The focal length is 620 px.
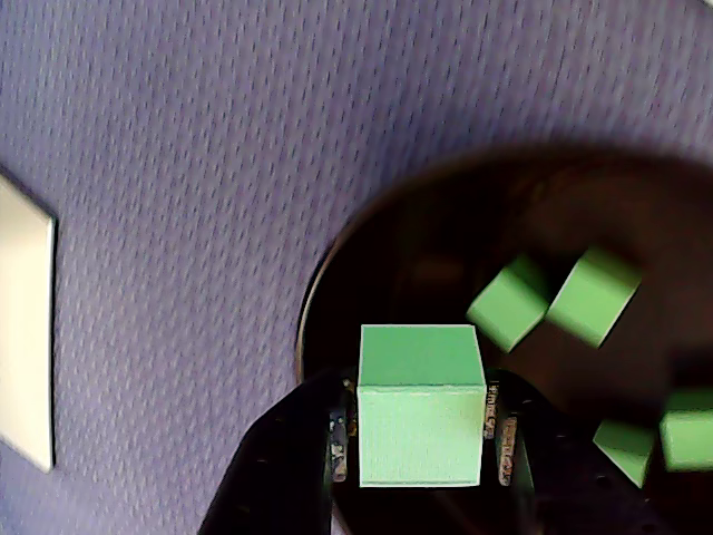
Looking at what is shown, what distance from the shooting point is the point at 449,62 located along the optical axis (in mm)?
188

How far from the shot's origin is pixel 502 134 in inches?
7.57
